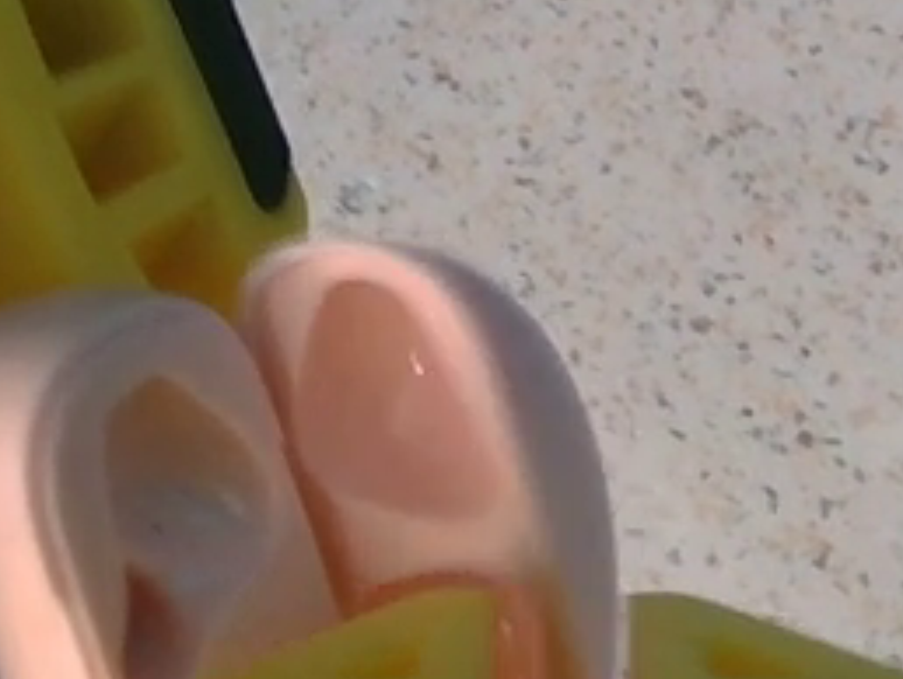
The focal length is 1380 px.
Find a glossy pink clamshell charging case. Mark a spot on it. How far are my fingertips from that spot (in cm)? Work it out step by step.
Where the fingertips would meet: pixel (557, 659), depth: about 9.3 cm
Glossy pink clamshell charging case: pixel (428, 400), depth: about 9.6 cm
Forward = object depth - fingertip depth = 9.6 - 9.3 = 0.3 cm
Right of the fingertips: about -0.9 cm
Down from the fingertips: about -1.7 cm
Straight-line distance = sqrt(forward^2 + right^2 + down^2) = sqrt(0.3^2 + (-0.9)^2 + (-1.7)^2) = 1.9 cm
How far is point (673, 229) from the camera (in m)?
0.27
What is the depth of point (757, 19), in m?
0.28
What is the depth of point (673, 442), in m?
0.26
